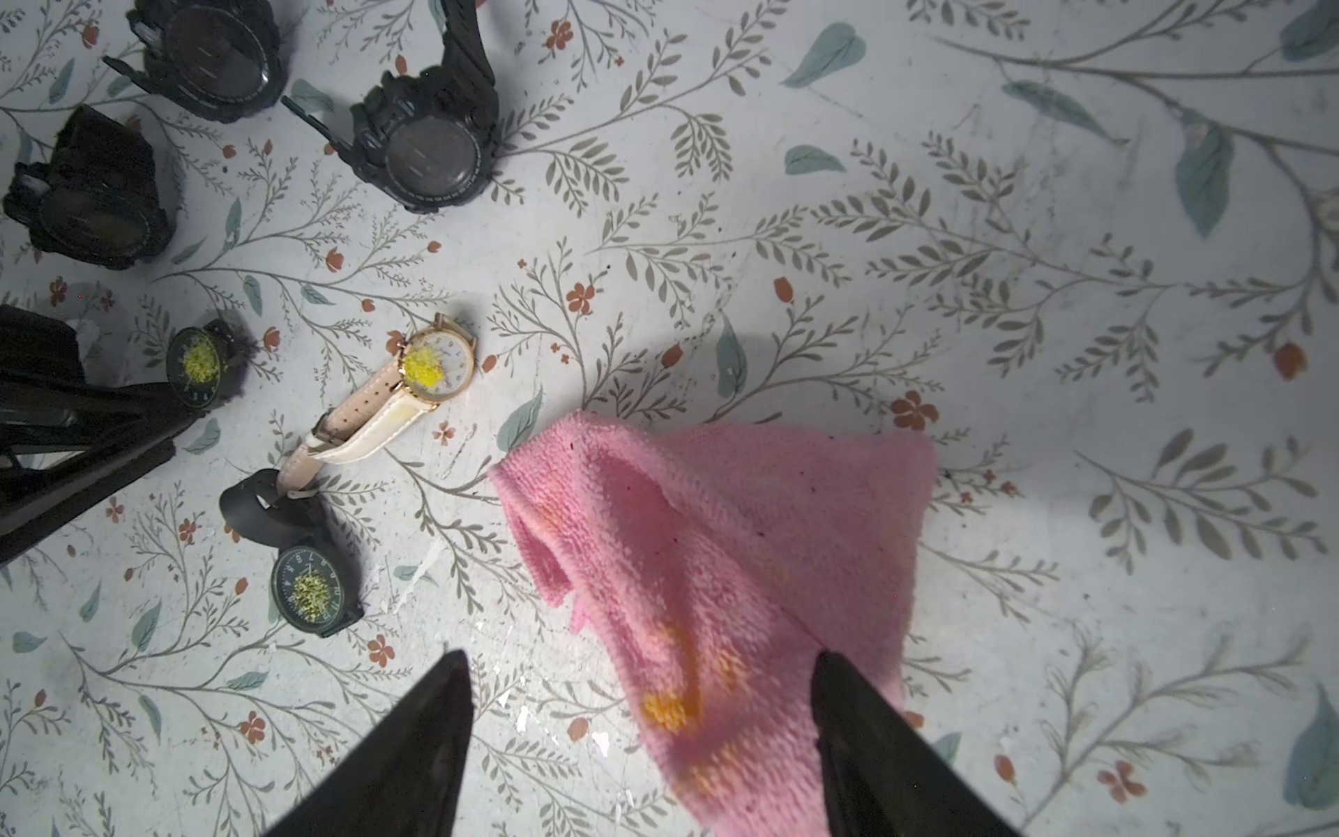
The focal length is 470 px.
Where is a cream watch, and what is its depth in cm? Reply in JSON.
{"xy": [429, 373], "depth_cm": 20.1}
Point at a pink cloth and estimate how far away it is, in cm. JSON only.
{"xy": [690, 524], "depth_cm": 14.0}
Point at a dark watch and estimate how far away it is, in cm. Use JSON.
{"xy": [420, 149], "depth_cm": 19.0}
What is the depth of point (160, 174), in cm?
27.3
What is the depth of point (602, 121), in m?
0.208
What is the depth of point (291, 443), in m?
0.241
